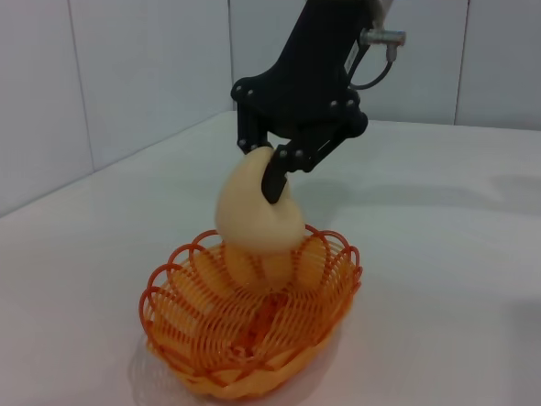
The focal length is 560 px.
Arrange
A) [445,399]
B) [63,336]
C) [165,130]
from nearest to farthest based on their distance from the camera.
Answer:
[445,399], [63,336], [165,130]

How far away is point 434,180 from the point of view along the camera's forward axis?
669 millimetres

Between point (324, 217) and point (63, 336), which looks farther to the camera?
point (324, 217)

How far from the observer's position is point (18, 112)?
573 millimetres

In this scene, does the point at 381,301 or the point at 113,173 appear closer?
the point at 381,301

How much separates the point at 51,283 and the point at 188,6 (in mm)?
520

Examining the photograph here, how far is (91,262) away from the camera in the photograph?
0.484 meters

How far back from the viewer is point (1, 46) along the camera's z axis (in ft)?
1.779

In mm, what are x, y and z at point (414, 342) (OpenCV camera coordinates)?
(97, 94, 380)

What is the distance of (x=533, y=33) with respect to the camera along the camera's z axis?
820 millimetres

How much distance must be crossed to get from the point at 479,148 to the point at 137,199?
47.3 cm

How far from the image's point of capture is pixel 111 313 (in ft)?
1.348

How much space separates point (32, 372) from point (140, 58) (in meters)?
0.492

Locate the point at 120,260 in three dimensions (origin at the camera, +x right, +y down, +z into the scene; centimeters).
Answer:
(-13.1, 5.1, 48.6)

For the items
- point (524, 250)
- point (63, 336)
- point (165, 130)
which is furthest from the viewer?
point (165, 130)

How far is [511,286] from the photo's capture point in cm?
44.7

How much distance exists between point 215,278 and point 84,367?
0.107m

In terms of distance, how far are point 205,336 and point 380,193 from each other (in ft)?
1.073

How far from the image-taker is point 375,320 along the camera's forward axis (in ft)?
1.323

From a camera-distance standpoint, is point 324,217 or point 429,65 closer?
point 324,217

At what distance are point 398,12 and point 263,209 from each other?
61.5 centimetres

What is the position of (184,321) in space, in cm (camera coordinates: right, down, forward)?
(-5.6, 7.8, 36.7)

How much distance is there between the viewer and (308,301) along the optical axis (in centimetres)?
40.7
